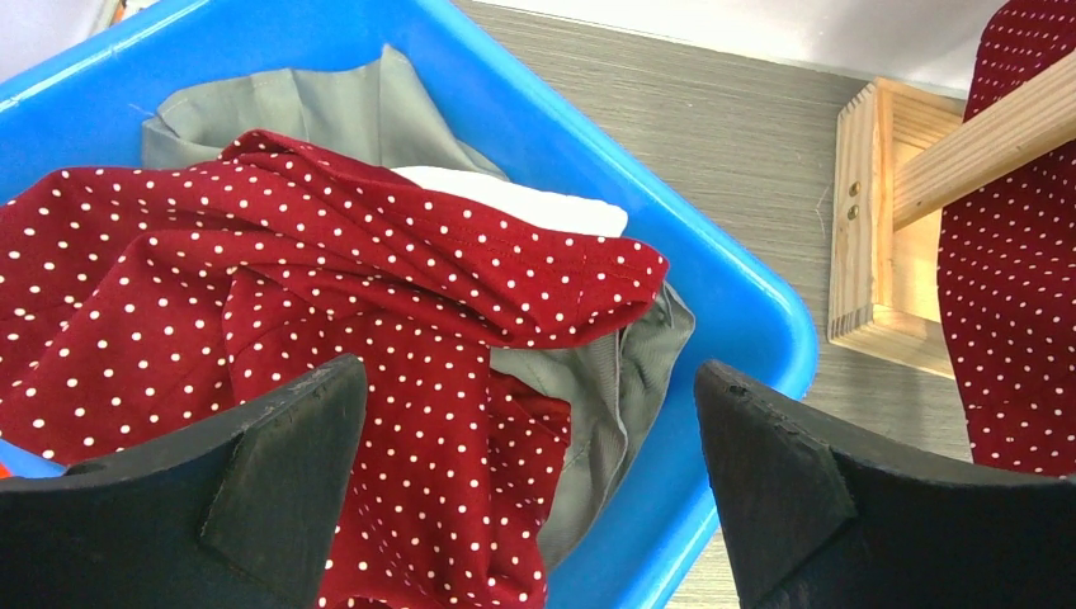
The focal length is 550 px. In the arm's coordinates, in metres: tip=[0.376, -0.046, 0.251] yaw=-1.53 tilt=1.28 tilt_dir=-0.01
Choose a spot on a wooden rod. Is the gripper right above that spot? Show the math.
Wooden rod: at (1025, 126)
Where the gripper would land: (492, 437)
Offset right in the picture ~ 0.302 m
Offset up in the picture ~ 0.183 m
Picture right, in the arm's axes = (cos(yaw), sin(yaw)) = (cos(-1.53), sin(-1.53)) = (0.041, -0.999)
Picture up, in the arm's axes = (-sin(yaw), cos(yaw)) = (0.999, 0.041)
Move = offset right * picture right + offset up * picture up = 0.302 * (0.041, -0.999) + 0.183 * (0.999, 0.041) = (0.195, -0.294) m
Goal = tip + move = (0.376, -0.046) + (0.195, -0.294) = (0.571, -0.340) m
Distance to move = sqrt(0.195**2 + (-0.294)**2) = 0.353 m
Lined up (within 0.02 m)? 0.353 >= 0.02, so no
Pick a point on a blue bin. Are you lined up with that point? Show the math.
Blue bin: at (76, 104)
Where the gripper would land: (492, 437)
Offset right in the picture ~ -0.218 m
Offset up in the picture ~ 0.160 m
Picture right, in the arm's axes = (cos(yaw), sin(yaw)) = (cos(-1.53), sin(-1.53)) = (0.041, -0.999)
Picture up, in the arm's axes = (-sin(yaw), cos(yaw)) = (0.999, 0.041)
Move = offset right * picture right + offset up * picture up = -0.218 * (0.041, -0.999) + 0.160 * (0.999, 0.041) = (0.151, 0.224) m
Goal = tip + move = (0.376, -0.046) + (0.151, 0.224) = (0.527, 0.178) m
Distance to move = sqrt(0.151**2 + 0.224**2) = 0.270 m
Lined up (within 0.02 m)? 0.270 >= 0.02, so no
